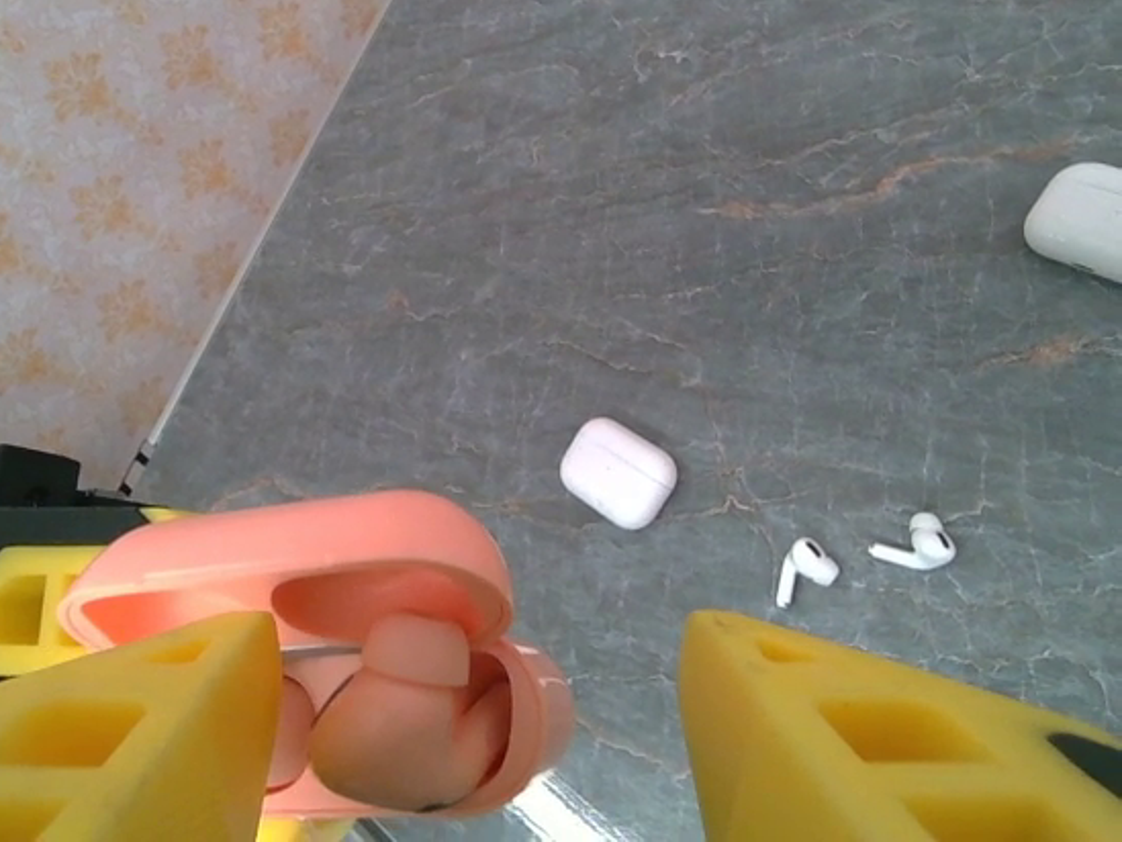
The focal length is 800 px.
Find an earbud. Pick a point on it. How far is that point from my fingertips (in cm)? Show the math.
Where the fingertips would meet: pixel (479, 645), depth ≈ 9.3 cm
Earbud: pixel (806, 560), depth ≈ 35.3 cm
Forward = object depth − fingertip depth = 35.3 − 9.3 = 26.0 cm
Right of the fingertips ≈ 14.6 cm
Down from the fingertips ≈ 6.1 cm
Straight-line distance = √(forward² + right² + down²) = √(26.0² + 14.6² + 6.1²) = 30.4 cm
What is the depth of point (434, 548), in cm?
9.0
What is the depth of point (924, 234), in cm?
38.6
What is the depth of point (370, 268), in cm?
59.2
